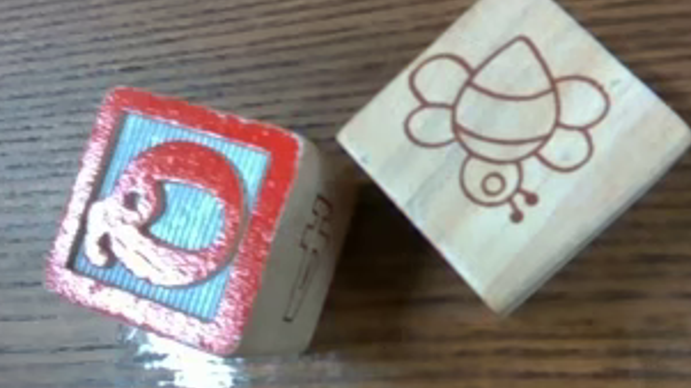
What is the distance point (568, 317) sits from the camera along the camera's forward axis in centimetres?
11.0

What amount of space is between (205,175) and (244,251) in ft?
0.037

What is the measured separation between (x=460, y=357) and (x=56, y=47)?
94 mm

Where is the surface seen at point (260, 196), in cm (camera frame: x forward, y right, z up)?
(9.3, -1.0, 0.0)

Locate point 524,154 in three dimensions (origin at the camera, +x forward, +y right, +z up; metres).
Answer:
(0.086, 0.021, 0.004)

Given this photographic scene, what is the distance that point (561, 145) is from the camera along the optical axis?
0.085 metres

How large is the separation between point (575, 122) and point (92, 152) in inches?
2.44

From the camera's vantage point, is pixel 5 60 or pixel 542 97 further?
pixel 5 60

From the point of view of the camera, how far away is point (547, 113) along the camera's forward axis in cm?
8.6

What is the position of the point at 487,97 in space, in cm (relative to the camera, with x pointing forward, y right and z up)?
(8.8, 1.7, 1.1)

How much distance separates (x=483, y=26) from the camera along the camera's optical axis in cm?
9.0

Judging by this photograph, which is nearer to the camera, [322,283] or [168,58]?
[322,283]

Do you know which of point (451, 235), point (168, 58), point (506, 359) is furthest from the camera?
point (168, 58)

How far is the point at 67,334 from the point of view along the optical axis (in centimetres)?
13.1

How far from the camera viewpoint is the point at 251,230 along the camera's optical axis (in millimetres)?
93

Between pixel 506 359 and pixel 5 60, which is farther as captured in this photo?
pixel 5 60

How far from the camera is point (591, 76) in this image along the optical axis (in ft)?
0.281

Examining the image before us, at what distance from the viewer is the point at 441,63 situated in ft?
0.297

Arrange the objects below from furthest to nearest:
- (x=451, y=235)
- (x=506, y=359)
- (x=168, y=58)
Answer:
(x=168, y=58) → (x=506, y=359) → (x=451, y=235)

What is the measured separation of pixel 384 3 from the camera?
12.7cm
